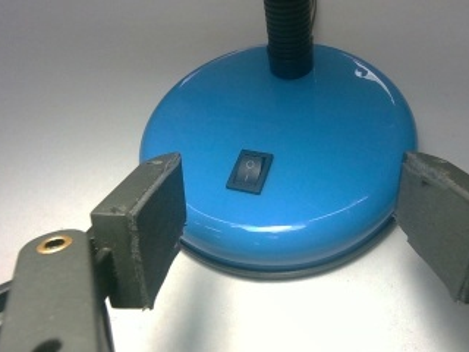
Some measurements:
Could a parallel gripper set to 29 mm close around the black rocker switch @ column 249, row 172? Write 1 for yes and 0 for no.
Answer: 1
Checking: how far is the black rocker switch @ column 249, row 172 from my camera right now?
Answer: It's roughly 136 mm from the lens.
